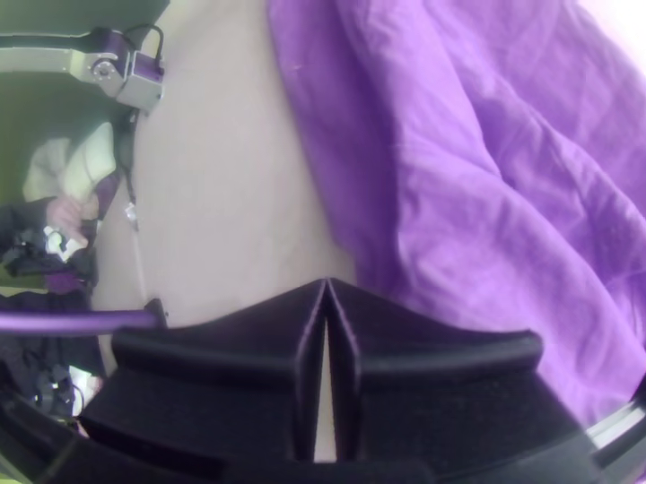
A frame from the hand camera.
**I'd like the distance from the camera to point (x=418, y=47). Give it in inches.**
roughly 4.3 inches

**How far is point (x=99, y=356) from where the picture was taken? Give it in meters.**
roughly 0.559 meters

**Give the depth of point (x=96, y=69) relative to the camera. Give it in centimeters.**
roughly 28.3 centimeters

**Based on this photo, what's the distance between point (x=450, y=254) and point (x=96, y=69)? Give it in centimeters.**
roughly 46.0 centimeters

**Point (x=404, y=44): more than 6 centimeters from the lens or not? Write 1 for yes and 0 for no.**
1

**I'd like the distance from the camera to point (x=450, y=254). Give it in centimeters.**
roughly 9.7 centimeters

